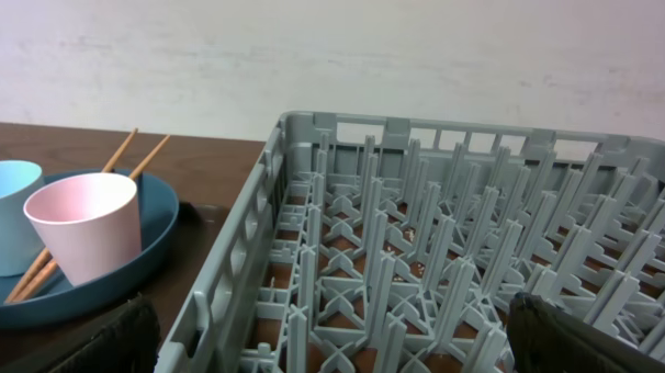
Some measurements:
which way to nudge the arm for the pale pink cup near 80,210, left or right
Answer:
left
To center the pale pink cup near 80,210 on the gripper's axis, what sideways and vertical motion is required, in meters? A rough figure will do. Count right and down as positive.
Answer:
(-0.21, 0.07)
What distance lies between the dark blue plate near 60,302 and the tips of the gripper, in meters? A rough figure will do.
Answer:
0.24
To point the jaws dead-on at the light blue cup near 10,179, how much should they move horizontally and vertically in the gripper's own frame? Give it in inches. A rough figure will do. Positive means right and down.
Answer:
(-11, 2)
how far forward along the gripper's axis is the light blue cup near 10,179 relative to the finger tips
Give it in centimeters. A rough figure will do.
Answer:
22
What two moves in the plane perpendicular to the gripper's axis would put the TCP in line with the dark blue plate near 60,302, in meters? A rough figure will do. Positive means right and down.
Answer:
(-0.19, 0.10)
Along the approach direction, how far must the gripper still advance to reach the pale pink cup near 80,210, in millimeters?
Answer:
197
